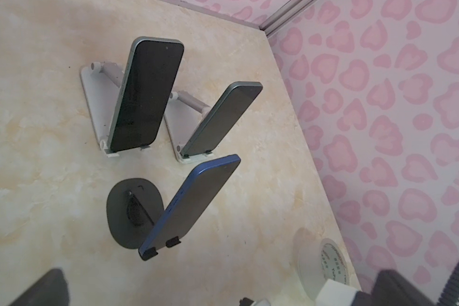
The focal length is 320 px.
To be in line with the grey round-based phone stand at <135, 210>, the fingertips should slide 4.3 inches to the left.
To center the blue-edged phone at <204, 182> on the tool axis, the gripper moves 0.6 inches to the left and 4.7 inches down.
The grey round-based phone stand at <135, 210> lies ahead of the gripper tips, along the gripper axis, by 9.7 inches.
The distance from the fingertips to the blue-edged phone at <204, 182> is 8.8 inches.
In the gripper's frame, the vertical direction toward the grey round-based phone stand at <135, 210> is down.
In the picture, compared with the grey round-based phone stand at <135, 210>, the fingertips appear lower.
